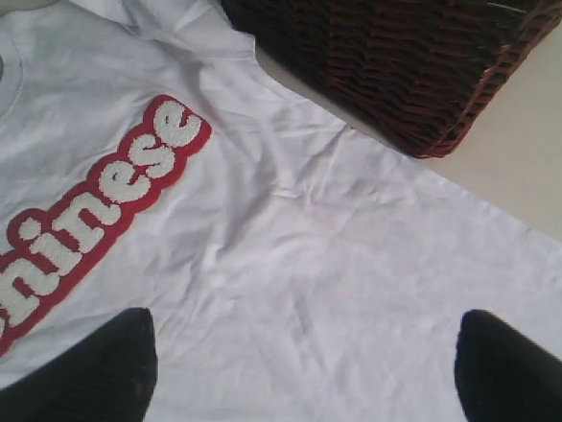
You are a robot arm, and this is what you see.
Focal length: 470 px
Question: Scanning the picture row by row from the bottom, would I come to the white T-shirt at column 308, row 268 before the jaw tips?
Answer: No.

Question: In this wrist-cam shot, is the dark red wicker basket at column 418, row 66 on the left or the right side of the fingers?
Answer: Right.

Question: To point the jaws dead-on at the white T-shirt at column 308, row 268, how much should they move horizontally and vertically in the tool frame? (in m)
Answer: Right: 0.006 meters / down: 0.114 meters.

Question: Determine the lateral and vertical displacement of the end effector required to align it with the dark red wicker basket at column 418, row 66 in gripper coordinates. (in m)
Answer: Right: 0.087 meters / up: 0.050 meters.

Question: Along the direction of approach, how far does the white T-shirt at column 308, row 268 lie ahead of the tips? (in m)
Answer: 0.260 meters.

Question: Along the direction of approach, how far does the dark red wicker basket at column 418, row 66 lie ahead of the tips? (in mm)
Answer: 260 millimeters.

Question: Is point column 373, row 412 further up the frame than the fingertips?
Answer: No.

